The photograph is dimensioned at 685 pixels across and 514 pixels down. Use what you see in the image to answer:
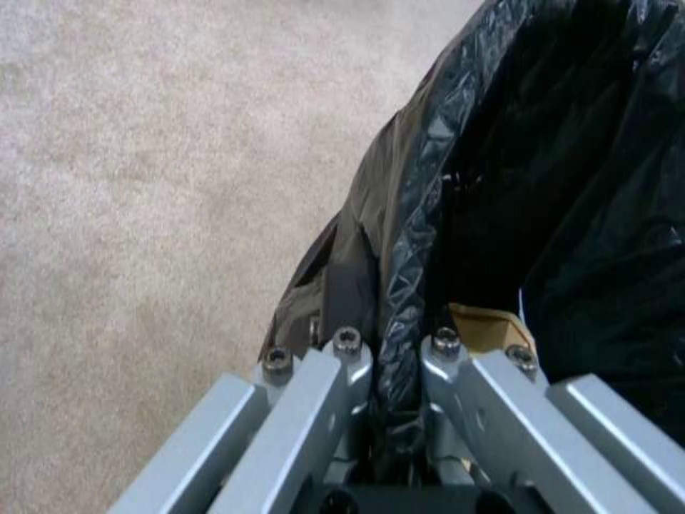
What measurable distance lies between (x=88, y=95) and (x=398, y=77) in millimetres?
739

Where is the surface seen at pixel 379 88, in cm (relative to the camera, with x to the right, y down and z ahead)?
(10.0, -33.5, 93.5)

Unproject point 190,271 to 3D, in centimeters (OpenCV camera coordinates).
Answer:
(-23.1, 1.9, 53.0)

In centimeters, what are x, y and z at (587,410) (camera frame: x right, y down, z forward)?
(5.2, 2.5, 7.3)

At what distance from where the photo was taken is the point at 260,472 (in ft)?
0.199

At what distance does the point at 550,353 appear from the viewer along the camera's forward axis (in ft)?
0.728

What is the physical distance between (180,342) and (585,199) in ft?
1.553

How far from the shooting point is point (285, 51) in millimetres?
877

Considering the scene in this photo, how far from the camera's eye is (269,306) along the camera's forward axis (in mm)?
545

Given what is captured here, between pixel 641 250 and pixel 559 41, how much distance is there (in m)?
0.111

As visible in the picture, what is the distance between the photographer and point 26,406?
395 millimetres

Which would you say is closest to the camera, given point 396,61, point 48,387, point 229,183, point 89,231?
point 48,387

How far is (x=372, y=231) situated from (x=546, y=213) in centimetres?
12.6

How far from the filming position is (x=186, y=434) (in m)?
0.070

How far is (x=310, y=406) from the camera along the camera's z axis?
0.240ft

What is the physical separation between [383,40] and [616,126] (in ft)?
3.338

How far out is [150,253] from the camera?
0.524m

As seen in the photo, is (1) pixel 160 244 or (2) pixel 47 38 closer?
(1) pixel 160 244

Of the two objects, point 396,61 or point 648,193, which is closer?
point 648,193

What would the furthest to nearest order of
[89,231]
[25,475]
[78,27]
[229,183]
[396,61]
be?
[396,61] > [78,27] > [229,183] > [89,231] > [25,475]

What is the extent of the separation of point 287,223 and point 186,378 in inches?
10.28

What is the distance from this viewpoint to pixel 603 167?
0.172 m

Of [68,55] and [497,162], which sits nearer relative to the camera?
[497,162]
